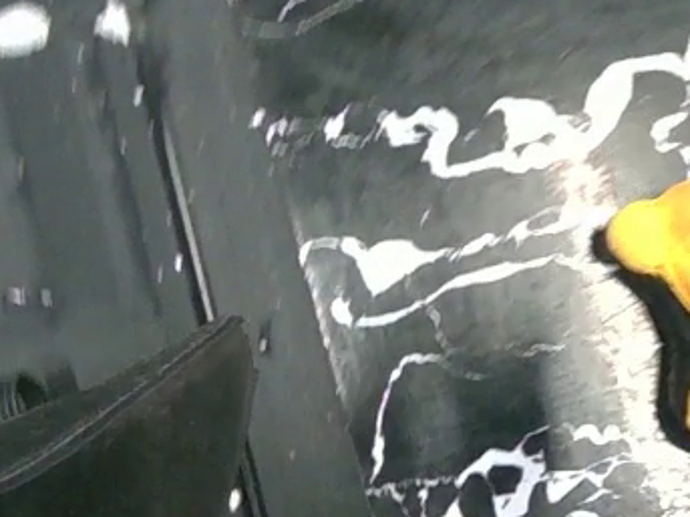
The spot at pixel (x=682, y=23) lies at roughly 26.4 cm from the camera.
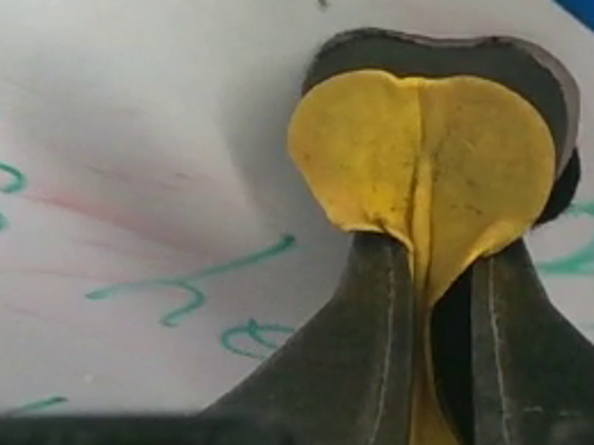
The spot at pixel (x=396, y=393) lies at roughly 8.5 cm from the camera.
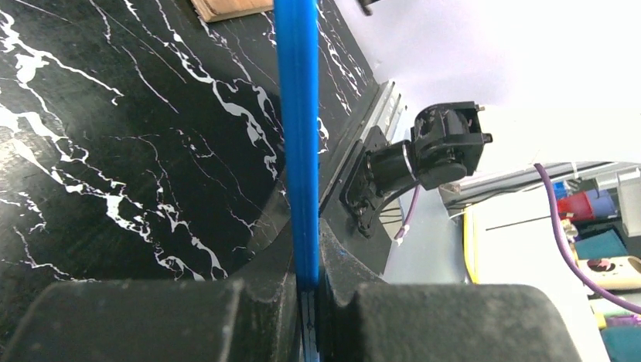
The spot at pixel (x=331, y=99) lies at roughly 45.2 cm from the camera.
